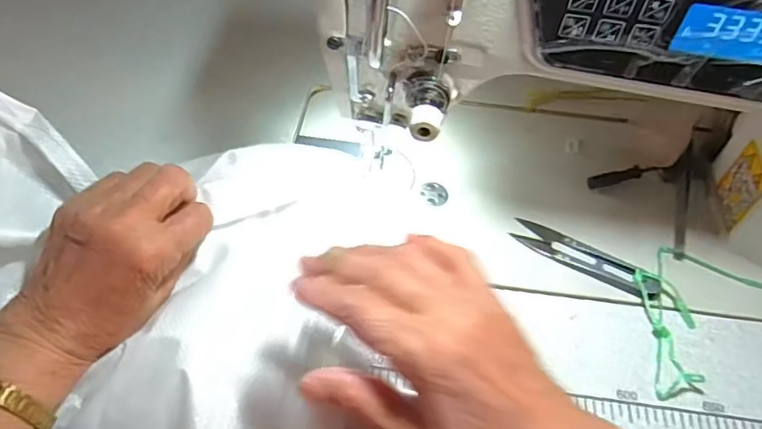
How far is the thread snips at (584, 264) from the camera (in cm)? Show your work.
Edges: (510, 233), (656, 298)
Actual size ≈ 10.9 cm
Apparent size = √((656 - 510)² + (298 - 233)²) = 160 px
Focal length ≈ 570 px
Depth = focal length × actual size / apparent size = 570 × 10.9 / 160 = 38.8 cm
